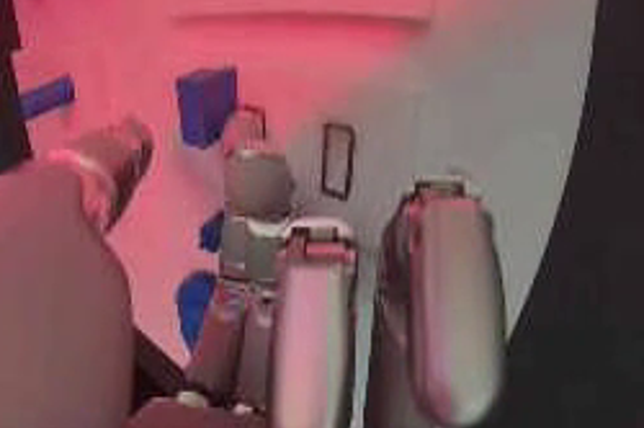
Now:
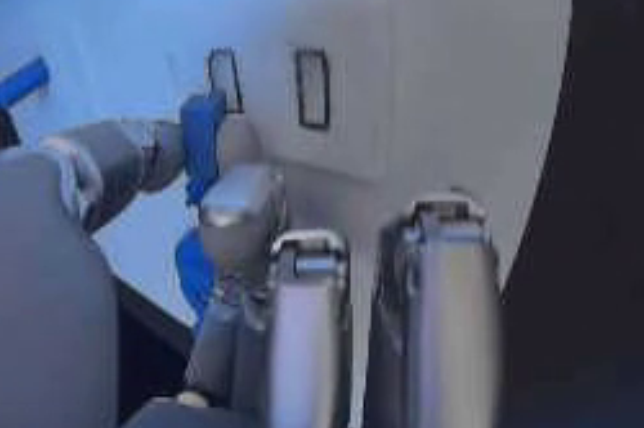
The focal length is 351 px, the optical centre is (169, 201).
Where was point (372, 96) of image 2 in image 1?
[390, 176]
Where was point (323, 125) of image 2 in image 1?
[342, 194]
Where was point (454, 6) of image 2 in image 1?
[474, 104]
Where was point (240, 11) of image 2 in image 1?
[277, 76]
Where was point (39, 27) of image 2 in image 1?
[72, 47]
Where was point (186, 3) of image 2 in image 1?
[225, 58]
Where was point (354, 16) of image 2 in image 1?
[382, 100]
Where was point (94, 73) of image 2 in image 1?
[121, 104]
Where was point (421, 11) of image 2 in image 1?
[443, 105]
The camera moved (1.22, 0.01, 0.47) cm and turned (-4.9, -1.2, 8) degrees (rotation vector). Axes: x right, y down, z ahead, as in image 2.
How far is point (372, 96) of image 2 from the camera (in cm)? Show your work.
Same point in image 1: (390, 176)
Lens distortion: too large to triangulate
Depth ~ 10.8 cm
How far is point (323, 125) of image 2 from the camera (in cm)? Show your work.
Same point in image 1: (342, 194)
Lens distortion: too large to triangulate
Depth ~ 12.4 cm
